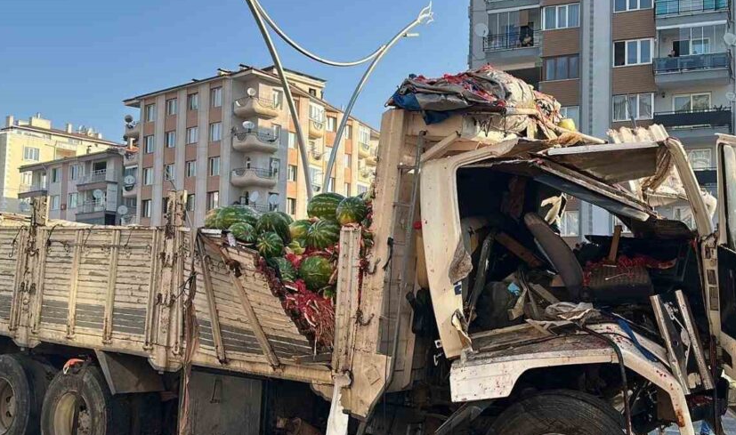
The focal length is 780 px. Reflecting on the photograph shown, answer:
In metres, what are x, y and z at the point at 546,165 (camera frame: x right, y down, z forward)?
(1.13, -0.33, 4.87)

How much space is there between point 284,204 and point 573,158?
173ft

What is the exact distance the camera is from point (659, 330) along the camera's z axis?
15.1ft

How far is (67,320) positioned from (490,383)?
458cm

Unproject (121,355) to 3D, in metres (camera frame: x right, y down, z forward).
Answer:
(-2.22, 1.24, 7.08)

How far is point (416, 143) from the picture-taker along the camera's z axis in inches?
209

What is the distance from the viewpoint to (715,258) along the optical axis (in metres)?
4.60

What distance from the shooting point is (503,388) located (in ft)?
14.7

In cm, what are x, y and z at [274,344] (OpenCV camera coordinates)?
(-69, 94, 578)

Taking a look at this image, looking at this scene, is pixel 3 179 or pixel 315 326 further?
pixel 3 179

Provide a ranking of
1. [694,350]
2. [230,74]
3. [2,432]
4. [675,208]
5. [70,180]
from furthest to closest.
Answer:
[70,180] > [230,74] > [2,432] > [675,208] > [694,350]

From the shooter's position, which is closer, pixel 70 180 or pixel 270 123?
pixel 270 123

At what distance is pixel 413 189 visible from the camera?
17.2ft

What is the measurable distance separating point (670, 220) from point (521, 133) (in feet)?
3.83

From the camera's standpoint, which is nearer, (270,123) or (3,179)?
(270,123)

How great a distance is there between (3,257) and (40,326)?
0.97 meters

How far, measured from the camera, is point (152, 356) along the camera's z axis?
6585mm

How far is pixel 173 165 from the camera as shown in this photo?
5784cm

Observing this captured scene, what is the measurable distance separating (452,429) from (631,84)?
1278 inches

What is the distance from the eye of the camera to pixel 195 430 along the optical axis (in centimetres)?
650

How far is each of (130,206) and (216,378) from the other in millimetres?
59186

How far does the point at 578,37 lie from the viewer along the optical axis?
35329 mm

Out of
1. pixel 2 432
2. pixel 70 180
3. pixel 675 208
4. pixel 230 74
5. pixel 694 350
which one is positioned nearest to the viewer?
pixel 694 350
